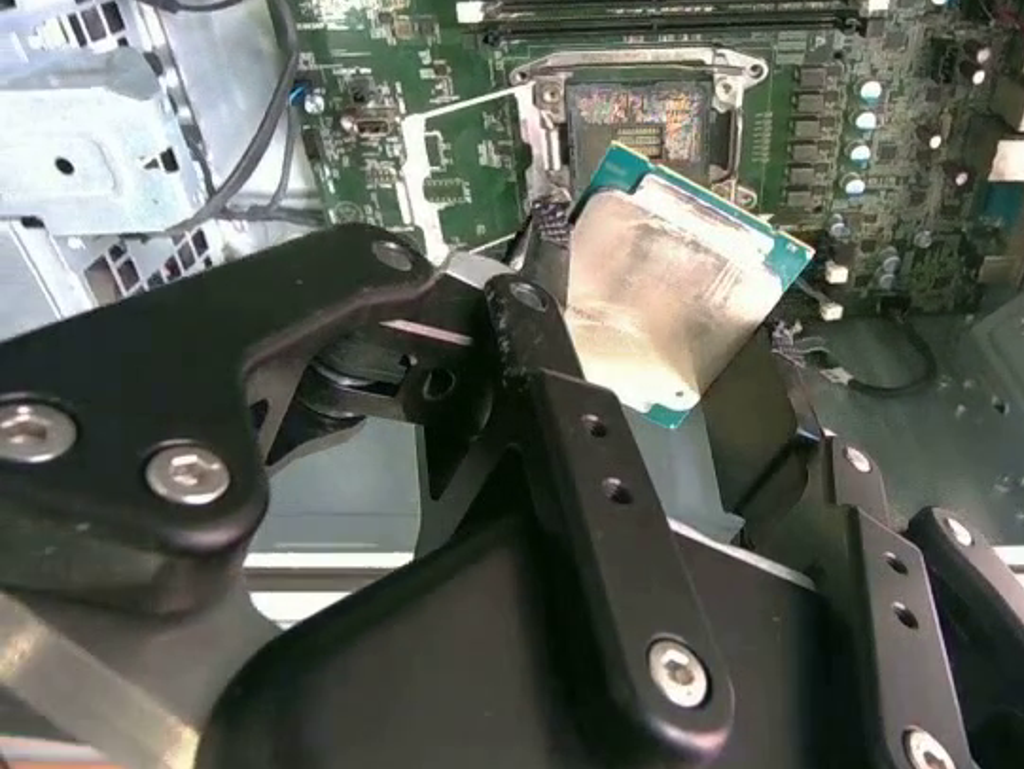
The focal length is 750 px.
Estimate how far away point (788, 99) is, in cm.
30.4
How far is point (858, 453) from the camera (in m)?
0.12
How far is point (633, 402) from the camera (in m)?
0.16
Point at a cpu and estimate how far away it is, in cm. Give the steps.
Location: (669, 305)
Opposite edges: (569, 243), (744, 340)
Apparent size = √((744 - 569)² + (340 - 243)²) = 200 px
Actual size ≈ 4.0 cm
Distance from the camera = focal length × actual size / apparent size = 750 × 4.0 / 200 = 15.0 cm
